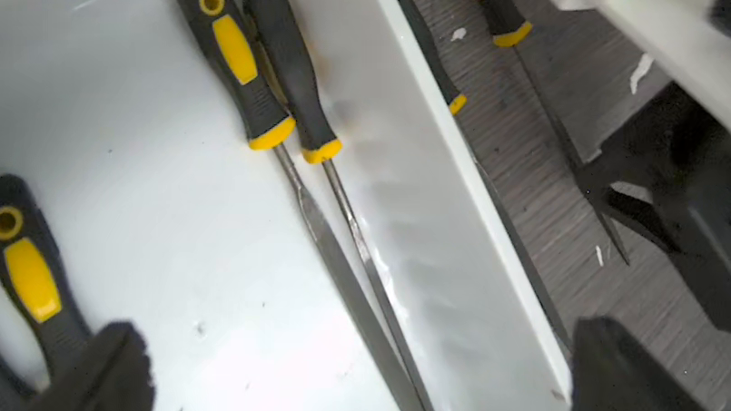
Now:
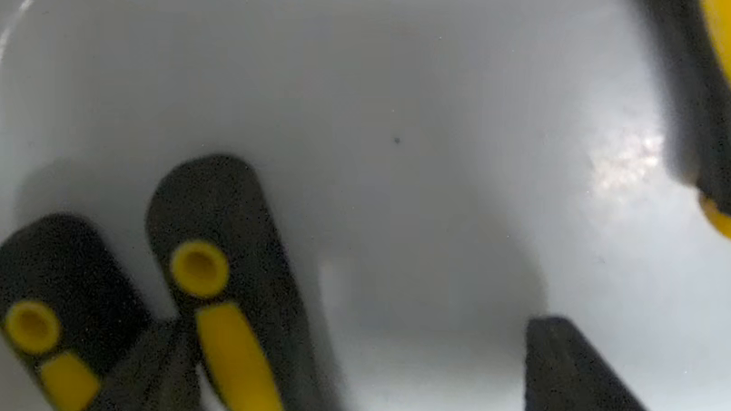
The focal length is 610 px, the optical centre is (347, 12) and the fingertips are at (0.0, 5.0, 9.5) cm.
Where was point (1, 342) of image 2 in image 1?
out of view
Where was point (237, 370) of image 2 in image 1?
[29, 279]
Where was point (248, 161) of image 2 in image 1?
[20, 175]
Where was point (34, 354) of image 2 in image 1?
out of view
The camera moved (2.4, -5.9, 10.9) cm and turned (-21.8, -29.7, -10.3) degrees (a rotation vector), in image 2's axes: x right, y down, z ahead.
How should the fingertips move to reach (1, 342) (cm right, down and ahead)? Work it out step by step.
Match in image 1: out of view, so can't triangulate
Depth: about 9.5 cm
Right of the camera: about -5.4 cm
Down from the camera: about 4.8 cm
Offset = (right, down, depth) - fingertips = (-5.4, 4.8, 9.5) - (0.0, 5.0, 9.5) = (-5.4, -0.2, 0.0) cm
Would the fingertips close on that exact spot? no
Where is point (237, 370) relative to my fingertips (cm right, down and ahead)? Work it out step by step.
Match in image 1: (29, 279)
Lens distortion: small
With the camera's turn undone = (29, 279) rotated by (21.8, 29.7, 10.3) degrees = (365, -10)
Parallax in y = -10 - 370 = -380 px
Pixels from centre = -10 - 12 = -22 px
Depth = (focal length * move down - pixels from centre * move ahead) / parallax = (610 * (-5.9) - (-22) * 10.9) / (-380) = (-3599 - (-239.8)) / (-380) = -3359.2 / (-380) = 8.8 cm
Right of the camera: about -1.6 cm
Down from the camera: about 4.9 cm
Offset = (right, down, depth) - fingertips = (-1.6, 4.9, 8.8) - (0.0, 5.0, 9.5) = (-1.6, -0.1, -0.7) cm
Would the fingertips close on that exact spot? yes
